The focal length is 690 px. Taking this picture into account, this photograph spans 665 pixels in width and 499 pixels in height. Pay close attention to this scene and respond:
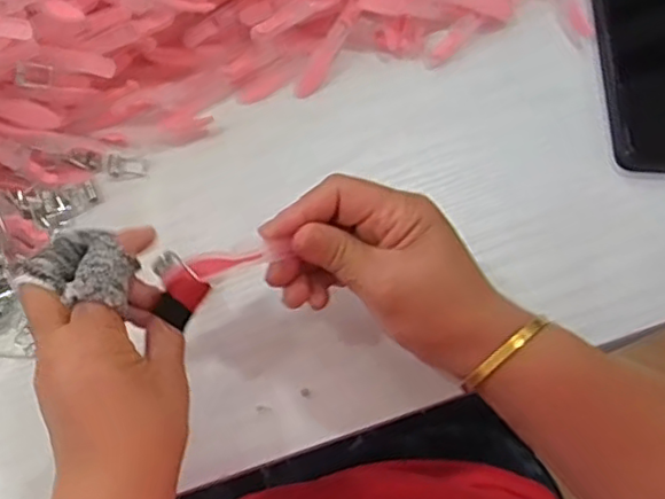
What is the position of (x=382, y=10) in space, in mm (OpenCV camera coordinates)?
(28, -157, 481)

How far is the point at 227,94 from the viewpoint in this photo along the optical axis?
0.458 m

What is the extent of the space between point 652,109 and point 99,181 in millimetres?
367

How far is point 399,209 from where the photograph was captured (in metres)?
0.338

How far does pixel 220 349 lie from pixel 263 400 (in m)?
0.037

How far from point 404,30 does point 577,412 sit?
264mm

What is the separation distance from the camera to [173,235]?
410 millimetres

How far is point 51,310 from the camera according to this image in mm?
282

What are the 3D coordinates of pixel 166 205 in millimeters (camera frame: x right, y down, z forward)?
(-105, -27, 421)

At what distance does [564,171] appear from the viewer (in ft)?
1.548

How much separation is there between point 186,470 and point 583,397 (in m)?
0.199

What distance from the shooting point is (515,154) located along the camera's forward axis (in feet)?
1.541

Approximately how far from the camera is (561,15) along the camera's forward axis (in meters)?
0.518

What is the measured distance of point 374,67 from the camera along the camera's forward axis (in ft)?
1.578

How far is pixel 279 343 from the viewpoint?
1.295 ft

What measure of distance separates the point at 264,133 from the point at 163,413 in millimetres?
223

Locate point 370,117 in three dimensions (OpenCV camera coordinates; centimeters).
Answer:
(2.1, -8.5, 47.1)

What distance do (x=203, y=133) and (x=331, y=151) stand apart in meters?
0.084
